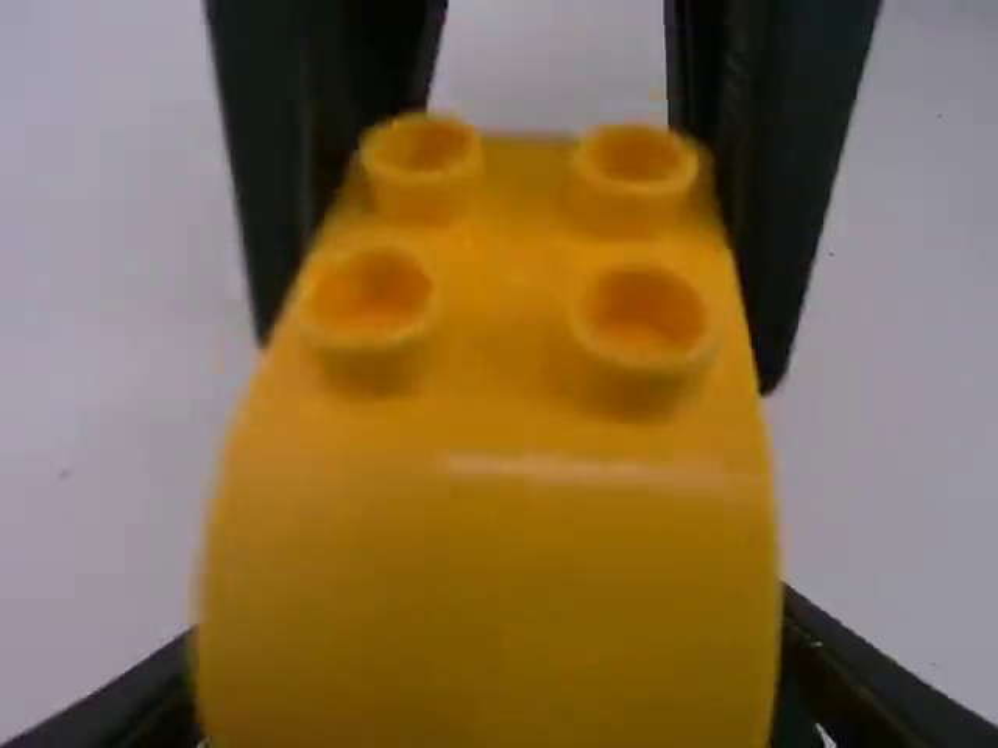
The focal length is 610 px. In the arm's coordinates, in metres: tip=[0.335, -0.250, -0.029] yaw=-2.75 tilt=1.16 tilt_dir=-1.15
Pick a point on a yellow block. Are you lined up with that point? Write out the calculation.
Yellow block: pixel (493, 522)
Spot straight below the gripper: (515, 600)
Error right in the picture: about 0.003 m
Error up in the picture: about -0.020 m (measured in the arm's xy plane; from this camera angle, the point appears above the landing spot)
Picture right, in the arm's axes = (cos(yaw), sin(yaw)) = (cos(-2.75), sin(-2.75)) = (-0.924, -0.382)
Picture up, in the arm's axes = (-sin(yaw), cos(yaw)) = (0.382, -0.924)
Move = error right * picture right + error up * picture up = 0.003 * (-0.924, -0.382) + (-0.020) * (0.382, -0.924) = (-0.010, 0.017) m
Target = tip + move = (0.335, -0.250) + (-0.010, 0.017) = (0.325, -0.233) m
Distance to move = sqrt((-0.010)^2 + 0.017^2) = 0.01972 m
Lined up (within 0.02 m)? 0.01972 < 0.02, so yes
